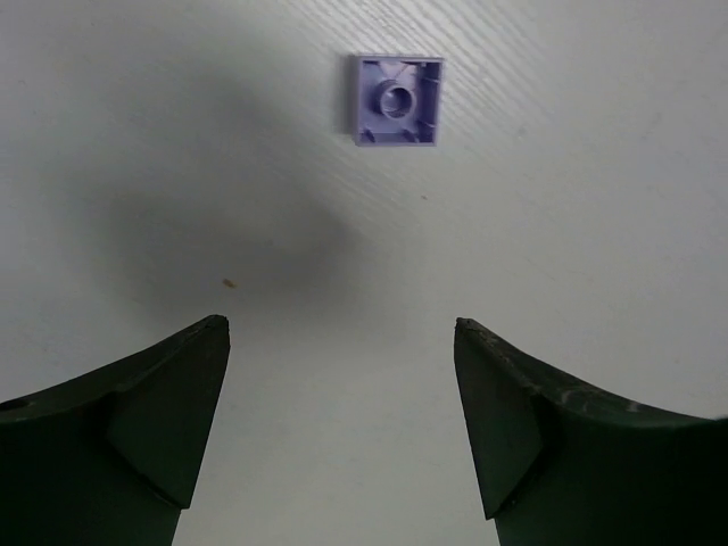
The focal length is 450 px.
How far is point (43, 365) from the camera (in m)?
0.224
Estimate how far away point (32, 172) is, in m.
0.180
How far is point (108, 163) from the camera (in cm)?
18.2
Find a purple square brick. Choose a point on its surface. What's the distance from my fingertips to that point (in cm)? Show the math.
Where the fingertips would meet: at (339, 327), depth ≈ 14.9 cm
Purple square brick: at (398, 88), depth ≈ 16.3 cm
Ahead = object depth - fingertip depth = 16.3 - 14.9 = 1.4 cm
Right of the fingertips ≈ 2.1 cm
Down from the fingertips ≈ -8.6 cm
Straight-line distance = √(ahead² + right² + down²) = √(1.4² + 2.1² + (-8.6)²) = 9.0 cm
